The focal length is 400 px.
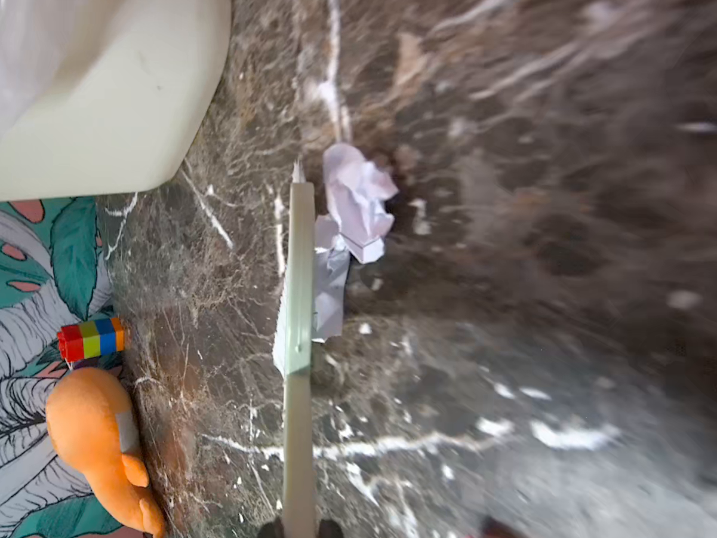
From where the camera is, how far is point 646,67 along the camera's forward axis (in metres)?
0.104

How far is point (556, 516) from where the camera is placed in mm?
125

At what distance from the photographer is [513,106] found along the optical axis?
12.4 centimetres

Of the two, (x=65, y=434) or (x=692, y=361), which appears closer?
(x=692, y=361)

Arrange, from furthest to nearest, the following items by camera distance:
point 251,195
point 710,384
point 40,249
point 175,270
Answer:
point 40,249, point 175,270, point 251,195, point 710,384

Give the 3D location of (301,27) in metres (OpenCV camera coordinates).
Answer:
(-0.026, -0.096, 0.181)

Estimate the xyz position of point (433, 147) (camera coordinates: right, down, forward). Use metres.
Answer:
(0.023, -0.036, 0.142)

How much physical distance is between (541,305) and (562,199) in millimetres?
27

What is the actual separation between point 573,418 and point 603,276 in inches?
1.50

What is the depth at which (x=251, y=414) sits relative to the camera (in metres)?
0.254

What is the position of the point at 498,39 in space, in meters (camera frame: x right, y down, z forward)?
(0.037, -0.059, 0.125)

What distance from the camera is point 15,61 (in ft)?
0.436

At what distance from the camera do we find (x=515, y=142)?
12.4 cm

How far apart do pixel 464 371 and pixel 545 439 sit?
30 millimetres

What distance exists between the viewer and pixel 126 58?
0.185 meters

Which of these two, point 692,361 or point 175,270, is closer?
point 692,361

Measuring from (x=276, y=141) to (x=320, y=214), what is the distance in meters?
0.047

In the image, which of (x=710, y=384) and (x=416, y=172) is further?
(x=416, y=172)

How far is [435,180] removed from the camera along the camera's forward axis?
14.3 cm

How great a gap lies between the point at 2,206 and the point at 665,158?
26.02 inches

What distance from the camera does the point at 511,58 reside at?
0.123m

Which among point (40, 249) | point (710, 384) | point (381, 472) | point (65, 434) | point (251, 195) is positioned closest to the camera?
point (710, 384)
